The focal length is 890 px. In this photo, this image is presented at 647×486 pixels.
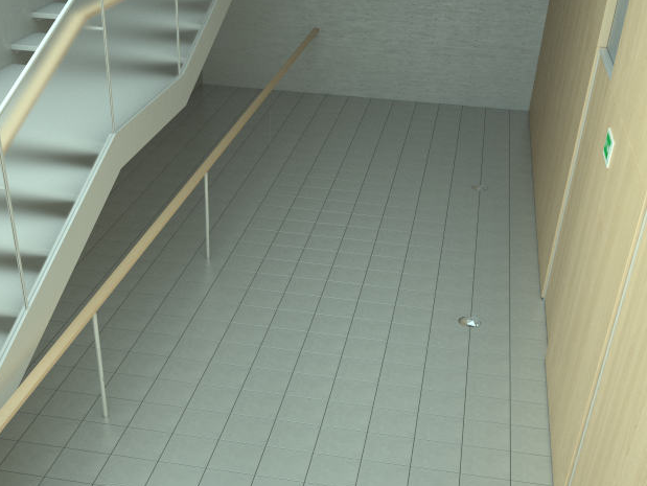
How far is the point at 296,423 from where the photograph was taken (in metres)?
6.05

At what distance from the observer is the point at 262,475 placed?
5.49 m

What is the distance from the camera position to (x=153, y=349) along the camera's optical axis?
22.6 ft

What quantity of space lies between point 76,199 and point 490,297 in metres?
3.86

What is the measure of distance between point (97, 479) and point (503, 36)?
31.2 feet

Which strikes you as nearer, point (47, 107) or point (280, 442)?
point (47, 107)

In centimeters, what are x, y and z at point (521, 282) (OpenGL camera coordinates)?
(179, -38, -829)

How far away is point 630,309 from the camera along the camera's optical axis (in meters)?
4.42

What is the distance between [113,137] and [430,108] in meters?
7.75

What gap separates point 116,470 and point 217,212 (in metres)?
4.38

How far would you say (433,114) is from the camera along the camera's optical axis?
13022mm

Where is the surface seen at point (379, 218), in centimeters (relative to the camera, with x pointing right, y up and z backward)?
(58, 22, -952)

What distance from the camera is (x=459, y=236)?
9.18 m

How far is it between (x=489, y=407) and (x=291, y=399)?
143 cm

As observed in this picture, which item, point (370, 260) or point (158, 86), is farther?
point (370, 260)

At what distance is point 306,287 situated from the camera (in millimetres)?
7989

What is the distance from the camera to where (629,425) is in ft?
12.6

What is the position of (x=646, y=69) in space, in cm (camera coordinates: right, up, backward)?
(167, 85, -504)

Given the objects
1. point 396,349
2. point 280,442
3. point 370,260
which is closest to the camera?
point 280,442

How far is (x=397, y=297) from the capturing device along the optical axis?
7900 mm

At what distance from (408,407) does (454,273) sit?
2.34m

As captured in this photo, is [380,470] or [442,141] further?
[442,141]

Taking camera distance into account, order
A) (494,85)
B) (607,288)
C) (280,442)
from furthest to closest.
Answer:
(494,85), (280,442), (607,288)
